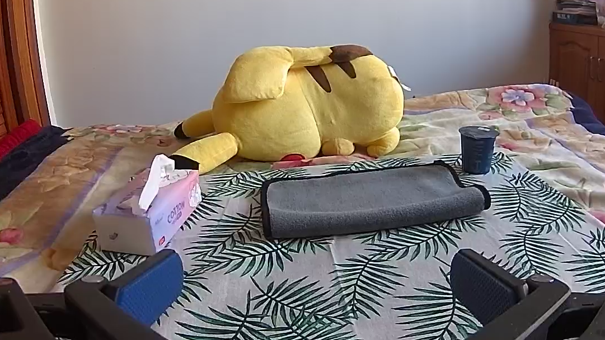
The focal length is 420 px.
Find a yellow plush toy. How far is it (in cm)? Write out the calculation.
Location: (282, 100)
Edge pixels: (282, 47), (292, 153)
Apparent size = sqrt((292 - 282)^2 + (153 - 47)^2) = 106 px
Physical size ≈ 21.3 cm
Depth = focal length * physical size / apparent size = 420 * 21.3 / 106 = 84.4 cm
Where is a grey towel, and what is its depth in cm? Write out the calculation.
Location: (338, 204)
Edge pixels: (262, 212), (484, 188)
Apparent size = sqrt((484 - 262)^2 + (212 - 188)^2) = 223 px
Physical size ≈ 28.9 cm
Depth = focal length * physical size / apparent size = 420 * 28.9 / 223 = 54.4 cm
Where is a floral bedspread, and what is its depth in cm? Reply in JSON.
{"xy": [34, 234], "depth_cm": 50.8}
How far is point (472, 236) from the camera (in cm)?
47.6
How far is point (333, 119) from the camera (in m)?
0.82
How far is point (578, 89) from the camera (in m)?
1.67
